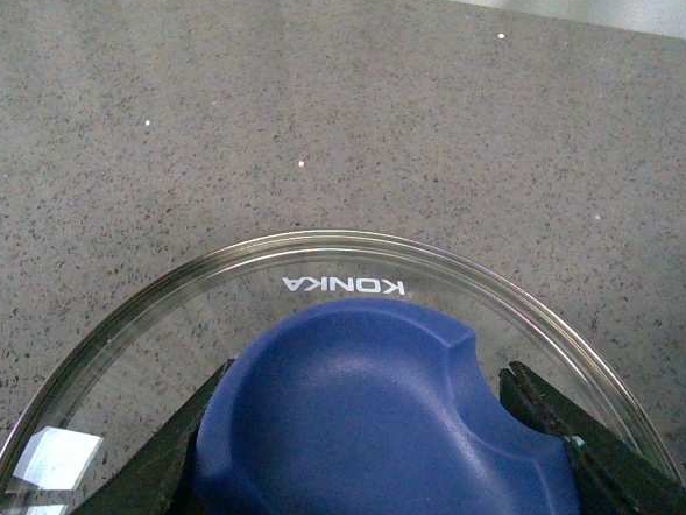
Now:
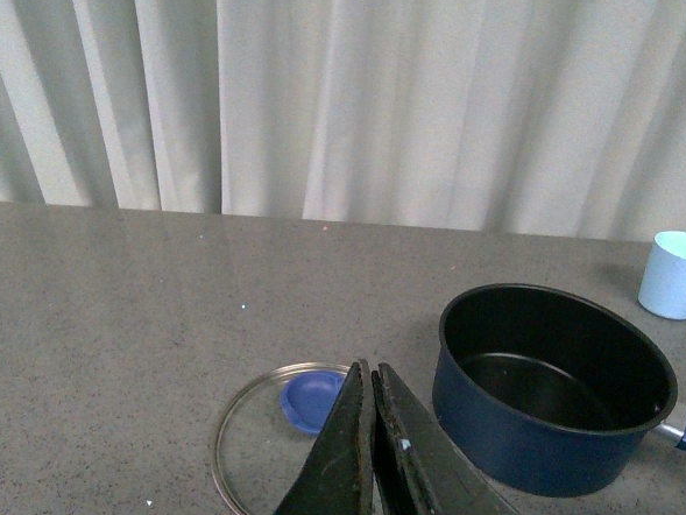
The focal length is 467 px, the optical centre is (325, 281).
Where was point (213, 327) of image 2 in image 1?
[234, 208]
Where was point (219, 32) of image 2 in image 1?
out of view
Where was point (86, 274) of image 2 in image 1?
[20, 62]
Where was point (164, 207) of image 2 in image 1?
out of view
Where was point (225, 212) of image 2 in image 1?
out of view
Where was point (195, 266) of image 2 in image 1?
[219, 68]
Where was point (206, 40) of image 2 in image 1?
out of view
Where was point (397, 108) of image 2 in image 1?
out of view
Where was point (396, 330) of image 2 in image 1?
[639, 271]
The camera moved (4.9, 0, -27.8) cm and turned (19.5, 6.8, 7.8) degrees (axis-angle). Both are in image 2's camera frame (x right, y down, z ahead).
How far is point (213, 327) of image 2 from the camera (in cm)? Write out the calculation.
Match in image 1: (234, 208)
Lens distortion: small
Corrected for the turn = (234, 208) rotated by (-19.5, -6.8, -7.8) degrees = (175, 386)
Parallax in y = 386 - 327 = 59 px
Pixels from centre = 386 - 281 = 105 px
Depth = (focal length * move down - pixels from centre * move ahead) / parallax = (467 * 0 - 105 * (-27.8)) / 59 = (0 - (-2919)) / 59 = 2919 / 59 = 49.5 cm
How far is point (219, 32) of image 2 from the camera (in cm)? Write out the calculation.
Match in image 1: out of view, so can't triangulate
Estimated depth ~ 57.1 cm
